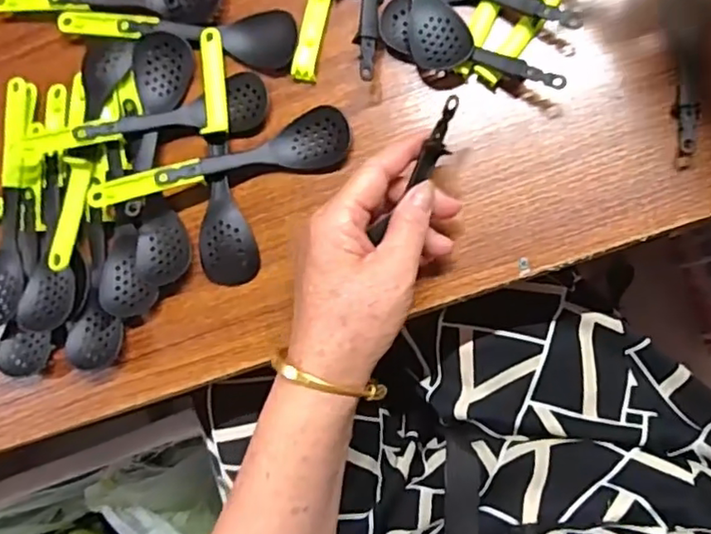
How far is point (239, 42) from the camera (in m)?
0.43
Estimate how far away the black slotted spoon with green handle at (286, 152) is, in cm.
41.7
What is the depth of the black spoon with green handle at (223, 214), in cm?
42.4
